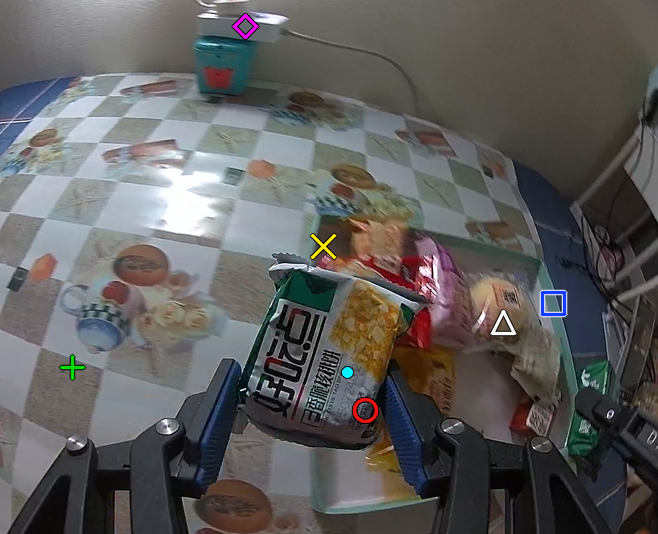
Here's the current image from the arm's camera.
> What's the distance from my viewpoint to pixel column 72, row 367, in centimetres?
Estimated at 17.1 centimeters.
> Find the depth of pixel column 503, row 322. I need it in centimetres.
Pixel column 503, row 322 sits about 23.6 centimeters away.
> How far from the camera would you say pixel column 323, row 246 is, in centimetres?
27.5 centimeters, roughly.
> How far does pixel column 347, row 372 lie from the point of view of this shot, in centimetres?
Pixel column 347, row 372 sits about 11.0 centimeters away.
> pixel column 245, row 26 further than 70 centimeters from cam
No
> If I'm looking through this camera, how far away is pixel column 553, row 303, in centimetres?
Close to 30.8 centimeters.
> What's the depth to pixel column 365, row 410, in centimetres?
Approximately 10.4 centimeters.
